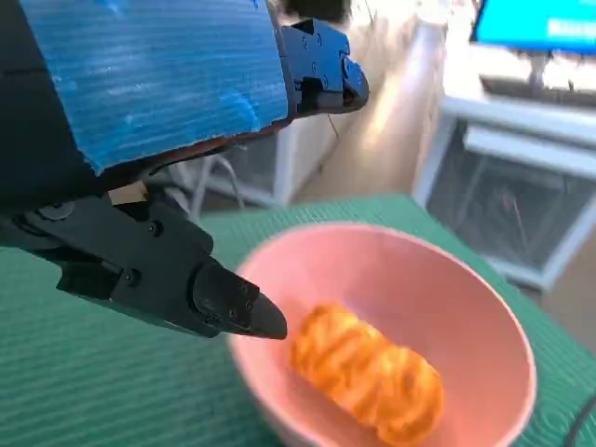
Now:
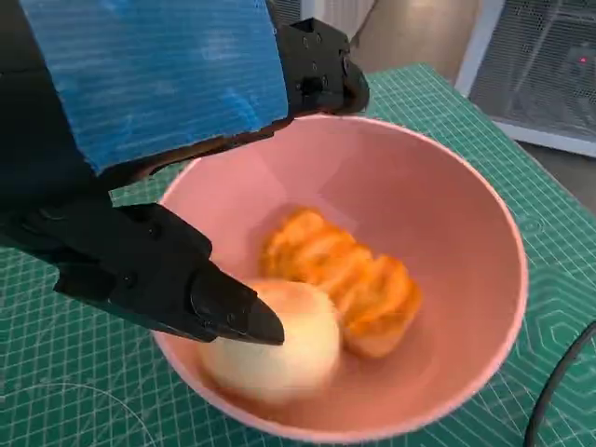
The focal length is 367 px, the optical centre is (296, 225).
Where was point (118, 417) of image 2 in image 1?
out of view
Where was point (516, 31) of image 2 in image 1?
[454, 176]
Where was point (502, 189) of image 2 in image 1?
hidden
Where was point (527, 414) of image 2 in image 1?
out of view
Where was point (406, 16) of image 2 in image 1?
[360, 155]
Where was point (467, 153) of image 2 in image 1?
hidden
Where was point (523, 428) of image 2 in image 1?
out of view
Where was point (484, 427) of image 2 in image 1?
out of view
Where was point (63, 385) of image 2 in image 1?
out of view
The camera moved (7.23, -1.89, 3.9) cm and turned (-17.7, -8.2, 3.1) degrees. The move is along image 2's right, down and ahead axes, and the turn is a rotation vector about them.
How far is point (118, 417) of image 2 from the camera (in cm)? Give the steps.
Match in image 1: out of view, so can't triangulate
Depth by eye ≈ 23.1 cm
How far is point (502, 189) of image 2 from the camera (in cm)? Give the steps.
Match in image 1: hidden, so can't triangulate
Depth by eye ≈ 35.2 cm
